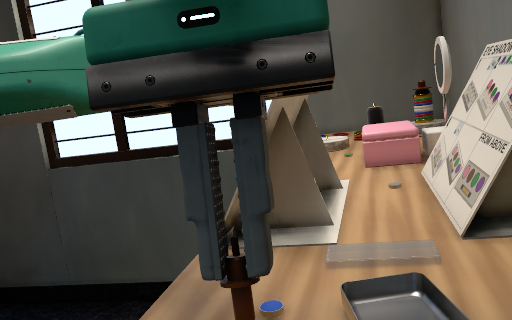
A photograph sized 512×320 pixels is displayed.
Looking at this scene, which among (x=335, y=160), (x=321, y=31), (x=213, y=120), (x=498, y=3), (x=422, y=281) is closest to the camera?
(x=321, y=31)

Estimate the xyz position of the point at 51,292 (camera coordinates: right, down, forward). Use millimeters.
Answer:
(-1139, 738, 2549)

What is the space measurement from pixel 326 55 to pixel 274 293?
0.40 metres

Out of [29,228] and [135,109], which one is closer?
[135,109]

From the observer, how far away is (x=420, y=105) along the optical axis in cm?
167.9

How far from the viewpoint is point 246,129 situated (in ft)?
0.69

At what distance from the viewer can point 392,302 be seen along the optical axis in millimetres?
479

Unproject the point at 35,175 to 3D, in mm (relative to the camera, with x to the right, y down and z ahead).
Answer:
(-1179, 83, 2447)

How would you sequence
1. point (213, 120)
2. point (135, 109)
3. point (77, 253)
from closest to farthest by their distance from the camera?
point (135, 109) → point (213, 120) → point (77, 253)

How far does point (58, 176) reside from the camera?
241.7 centimetres

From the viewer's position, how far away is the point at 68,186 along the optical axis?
2.42 metres

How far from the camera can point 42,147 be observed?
241.2 centimetres

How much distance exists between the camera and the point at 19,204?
2.50m

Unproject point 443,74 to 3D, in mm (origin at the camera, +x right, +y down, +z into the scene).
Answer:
(475, -217, 1160)

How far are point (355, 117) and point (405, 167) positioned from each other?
92.6 cm

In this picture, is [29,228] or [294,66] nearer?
[294,66]

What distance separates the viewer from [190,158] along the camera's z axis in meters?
0.21

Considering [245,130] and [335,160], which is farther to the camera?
[335,160]

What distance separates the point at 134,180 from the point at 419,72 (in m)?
1.45

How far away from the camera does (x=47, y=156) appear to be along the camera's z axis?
96.16 inches

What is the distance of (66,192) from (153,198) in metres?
0.50

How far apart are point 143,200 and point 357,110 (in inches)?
45.25

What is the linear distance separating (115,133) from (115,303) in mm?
908
